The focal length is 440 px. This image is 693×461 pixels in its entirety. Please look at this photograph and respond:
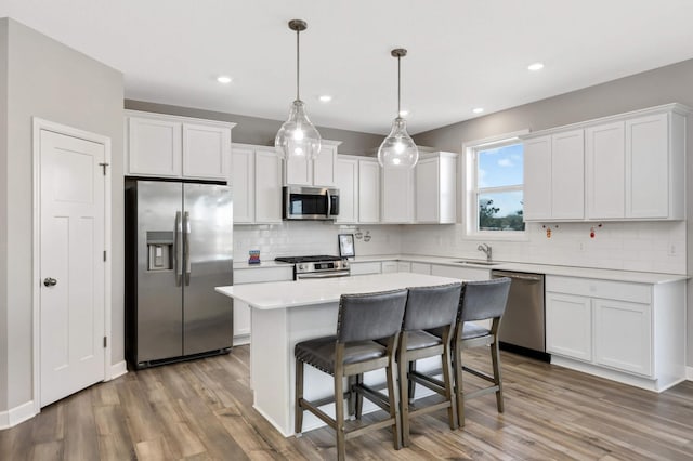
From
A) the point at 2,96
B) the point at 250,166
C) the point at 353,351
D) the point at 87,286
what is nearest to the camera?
the point at 353,351

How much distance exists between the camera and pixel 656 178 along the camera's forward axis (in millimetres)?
3699

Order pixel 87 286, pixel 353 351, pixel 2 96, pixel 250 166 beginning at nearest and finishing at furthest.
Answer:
1. pixel 353 351
2. pixel 2 96
3. pixel 87 286
4. pixel 250 166

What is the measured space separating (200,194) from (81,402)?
2075 millimetres

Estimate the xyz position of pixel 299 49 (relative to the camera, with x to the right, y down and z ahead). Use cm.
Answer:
(-38, -145, 350)

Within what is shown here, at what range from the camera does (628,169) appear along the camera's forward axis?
12.7ft

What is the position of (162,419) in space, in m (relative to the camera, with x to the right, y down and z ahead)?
(-1.28, 1.32, 3.05)

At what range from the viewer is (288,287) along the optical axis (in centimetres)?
312

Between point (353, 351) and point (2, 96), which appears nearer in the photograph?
point (353, 351)

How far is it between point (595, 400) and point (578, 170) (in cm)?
212

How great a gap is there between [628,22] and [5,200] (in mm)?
4486

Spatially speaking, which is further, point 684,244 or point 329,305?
point 684,244

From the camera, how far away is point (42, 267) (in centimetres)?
323

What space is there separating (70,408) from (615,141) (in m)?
5.01

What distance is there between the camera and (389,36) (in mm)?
3277

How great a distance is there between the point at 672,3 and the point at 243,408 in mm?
4005

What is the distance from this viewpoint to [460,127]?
591cm

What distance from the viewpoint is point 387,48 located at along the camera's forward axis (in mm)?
3488

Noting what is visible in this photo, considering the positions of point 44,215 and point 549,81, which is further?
point 549,81

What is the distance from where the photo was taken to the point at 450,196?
597 cm

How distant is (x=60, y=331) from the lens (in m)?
3.38

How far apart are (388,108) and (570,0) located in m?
2.64

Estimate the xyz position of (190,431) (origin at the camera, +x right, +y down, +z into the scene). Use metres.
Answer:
(-1.03, 1.32, 2.87)
